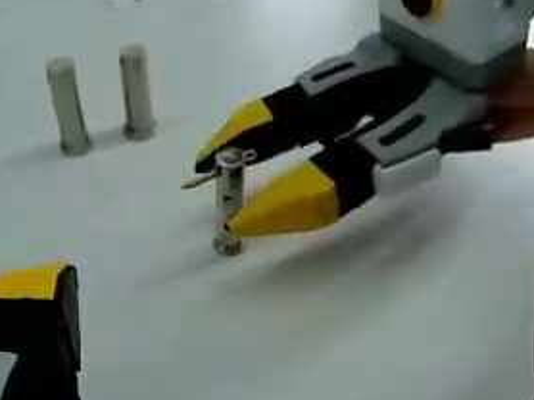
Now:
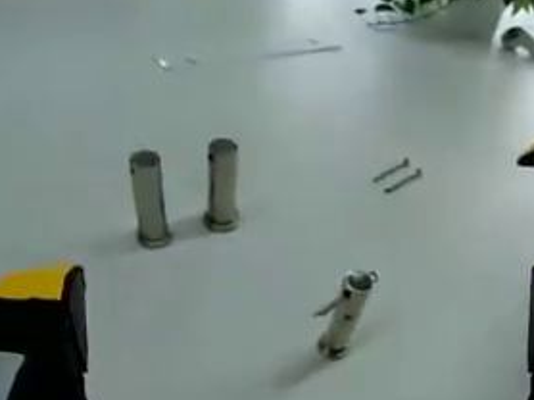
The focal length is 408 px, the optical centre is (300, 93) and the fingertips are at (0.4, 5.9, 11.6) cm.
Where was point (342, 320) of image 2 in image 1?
[223, 202]
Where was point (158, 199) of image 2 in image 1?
[76, 108]
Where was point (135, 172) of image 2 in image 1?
[52, 82]
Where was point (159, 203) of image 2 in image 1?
[77, 112]
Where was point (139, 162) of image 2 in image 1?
[54, 73]
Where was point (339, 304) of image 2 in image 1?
[215, 185]
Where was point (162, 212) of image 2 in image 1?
[81, 121]
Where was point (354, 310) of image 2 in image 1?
[231, 191]
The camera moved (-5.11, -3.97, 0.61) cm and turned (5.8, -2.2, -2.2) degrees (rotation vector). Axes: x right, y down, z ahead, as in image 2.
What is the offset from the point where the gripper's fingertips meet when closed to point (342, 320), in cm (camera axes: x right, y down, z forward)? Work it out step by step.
In image 1: (223, 202)
Lens distortion: too large to triangulate
Estimated depth: about 17.5 cm
Right of the camera: about 2.0 cm
Down from the camera: about 10.9 cm
From the fingertips = (right, down, depth) - fingertips = (2.0, 10.9, 17.5) - (0.4, 5.9, 11.6) = (1.6, 5.0, 5.9) cm
If I closed now, would that point be between the fingertips? no
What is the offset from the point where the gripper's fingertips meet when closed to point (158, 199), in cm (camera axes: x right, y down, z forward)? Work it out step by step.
In image 1: (76, 108)
Lens distortion: too large to triangulate
Estimated depth: about 23.6 cm
Right of the camera: about -8.8 cm
Down from the camera: about 6.5 cm
From the fingertips = (right, down, depth) - fingertips = (-8.8, 6.5, 23.6) - (0.4, 5.9, 11.6) = (-9.2, 0.6, 12.0) cm
If I closed now, would that point be between the fingertips? no
